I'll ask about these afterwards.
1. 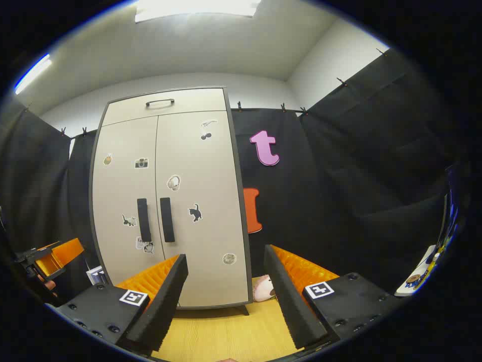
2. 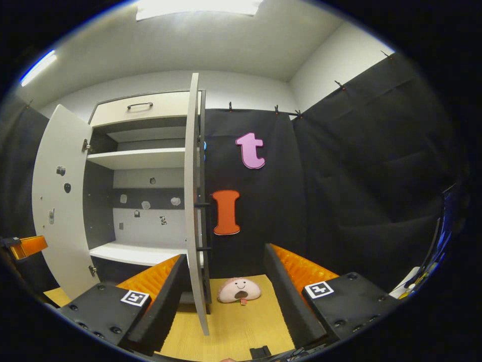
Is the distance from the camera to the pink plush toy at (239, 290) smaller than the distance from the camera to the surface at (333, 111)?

Yep.

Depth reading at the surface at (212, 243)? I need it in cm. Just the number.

82.8

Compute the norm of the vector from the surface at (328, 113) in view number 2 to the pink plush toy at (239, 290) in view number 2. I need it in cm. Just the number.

117.7

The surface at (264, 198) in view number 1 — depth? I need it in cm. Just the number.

90.3

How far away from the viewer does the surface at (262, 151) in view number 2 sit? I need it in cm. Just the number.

96.6

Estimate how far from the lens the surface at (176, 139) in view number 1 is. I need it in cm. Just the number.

47.9

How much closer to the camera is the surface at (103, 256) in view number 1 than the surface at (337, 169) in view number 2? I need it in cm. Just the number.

41.5

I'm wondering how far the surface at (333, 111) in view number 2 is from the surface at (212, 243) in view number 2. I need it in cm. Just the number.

112.9

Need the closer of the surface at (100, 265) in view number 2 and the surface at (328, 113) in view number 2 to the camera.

surface at (100, 265) in view number 2

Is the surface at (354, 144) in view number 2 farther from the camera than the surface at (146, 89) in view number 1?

Nope.

